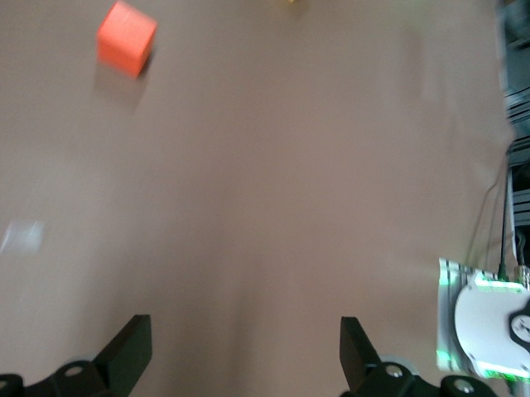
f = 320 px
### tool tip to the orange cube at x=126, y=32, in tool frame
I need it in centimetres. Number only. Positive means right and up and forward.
(-15.0, +23.6, +21.7)

